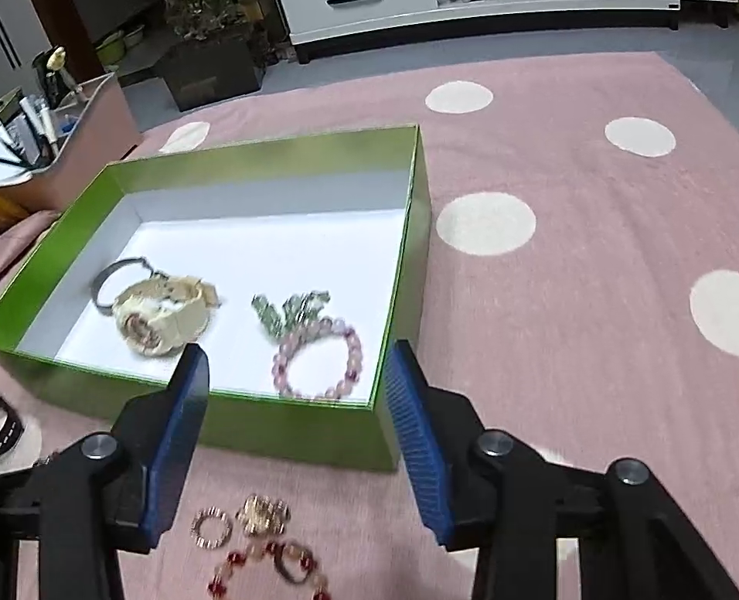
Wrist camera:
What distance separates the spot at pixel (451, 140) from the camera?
41.2 centimetres
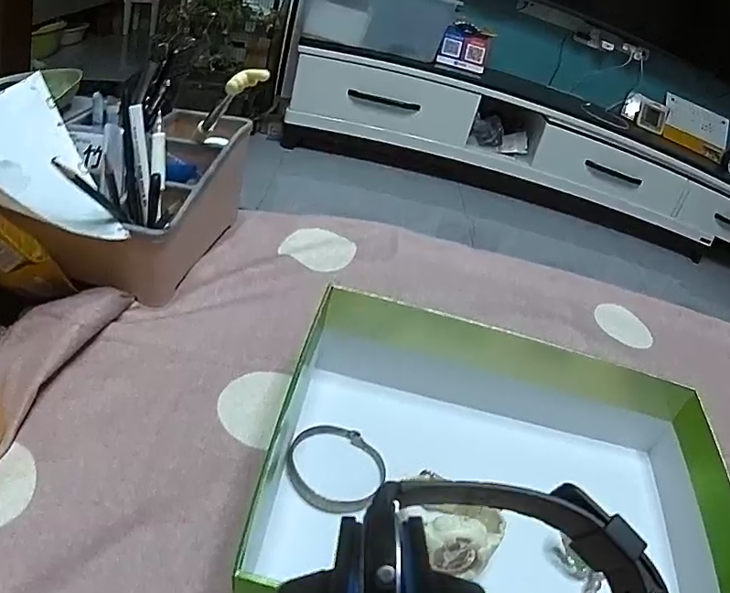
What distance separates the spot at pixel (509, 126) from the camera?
190.7 centimetres
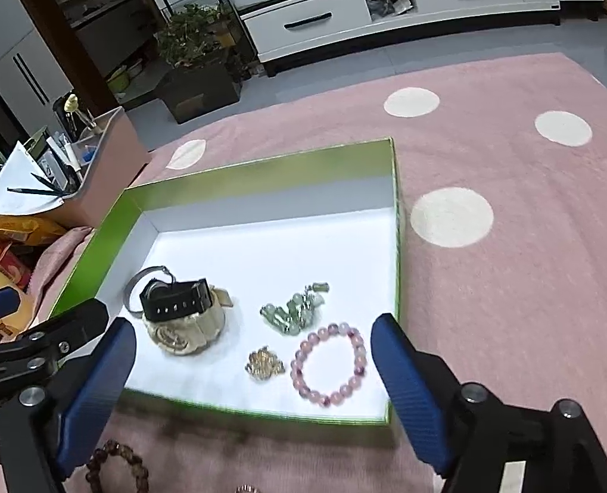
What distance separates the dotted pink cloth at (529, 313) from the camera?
21.8 centimetres
